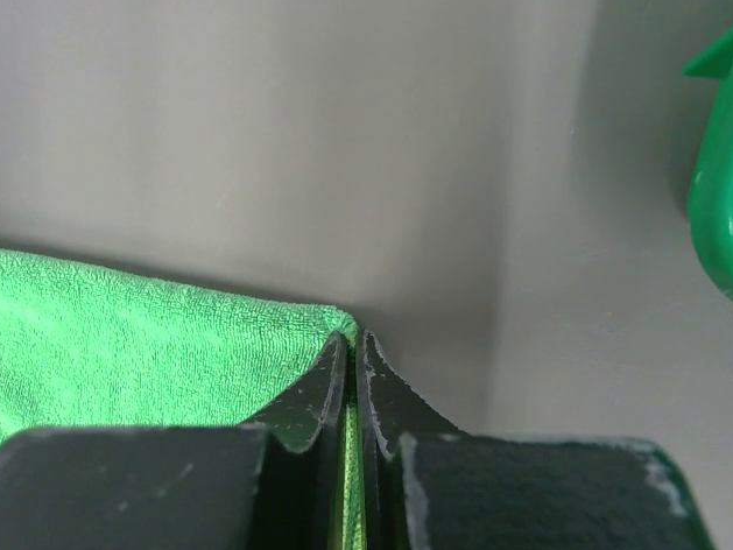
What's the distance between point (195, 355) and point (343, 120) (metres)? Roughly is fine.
approx. 0.10 metres

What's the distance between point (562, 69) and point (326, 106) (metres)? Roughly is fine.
approx. 0.07 metres

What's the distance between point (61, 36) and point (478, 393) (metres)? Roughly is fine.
approx. 0.19 metres

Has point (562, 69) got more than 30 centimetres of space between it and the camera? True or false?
false

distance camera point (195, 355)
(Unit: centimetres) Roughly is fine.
approx. 16 centimetres

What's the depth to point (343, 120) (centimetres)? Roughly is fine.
approx. 14 centimetres

